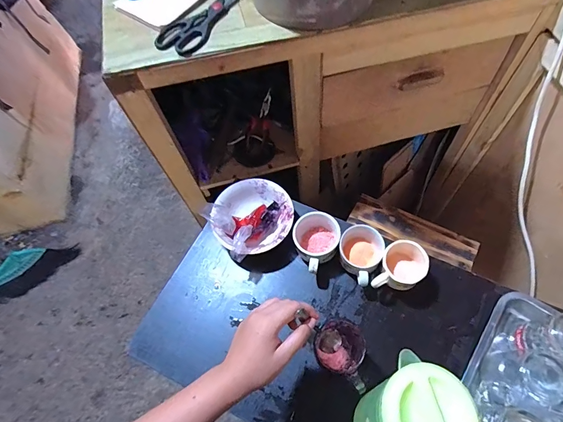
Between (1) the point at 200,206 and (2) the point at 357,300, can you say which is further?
(1) the point at 200,206

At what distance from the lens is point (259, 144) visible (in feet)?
2.69

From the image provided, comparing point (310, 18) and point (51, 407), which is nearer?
point (310, 18)

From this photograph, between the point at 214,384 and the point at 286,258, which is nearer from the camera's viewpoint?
the point at 214,384

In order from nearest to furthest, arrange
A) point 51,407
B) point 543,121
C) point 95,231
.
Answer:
point 543,121 < point 51,407 < point 95,231

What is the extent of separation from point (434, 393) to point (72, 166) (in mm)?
1819

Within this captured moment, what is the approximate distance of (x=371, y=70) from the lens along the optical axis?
62.6cm

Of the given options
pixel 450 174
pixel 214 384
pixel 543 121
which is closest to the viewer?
pixel 214 384

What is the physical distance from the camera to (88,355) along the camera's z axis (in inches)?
51.54

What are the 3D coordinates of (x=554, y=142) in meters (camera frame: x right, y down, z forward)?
(0.562, -0.142, 0.672)

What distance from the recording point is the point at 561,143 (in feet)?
2.16

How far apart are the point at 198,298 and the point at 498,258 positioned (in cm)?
81.8

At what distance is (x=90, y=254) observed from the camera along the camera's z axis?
4.859ft

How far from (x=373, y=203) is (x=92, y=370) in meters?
1.13

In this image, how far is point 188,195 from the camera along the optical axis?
2.626 feet

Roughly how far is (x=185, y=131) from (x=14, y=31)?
1.17 meters

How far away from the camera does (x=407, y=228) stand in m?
0.79

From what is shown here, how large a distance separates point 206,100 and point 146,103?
0.645ft

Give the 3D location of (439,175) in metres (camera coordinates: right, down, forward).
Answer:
(0.507, -0.113, 1.080)

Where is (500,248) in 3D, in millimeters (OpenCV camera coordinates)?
(614, 106, 933)

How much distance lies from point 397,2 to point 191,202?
0.57 metres

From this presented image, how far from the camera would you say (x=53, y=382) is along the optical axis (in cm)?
127.5

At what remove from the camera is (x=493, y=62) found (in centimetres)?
70.6
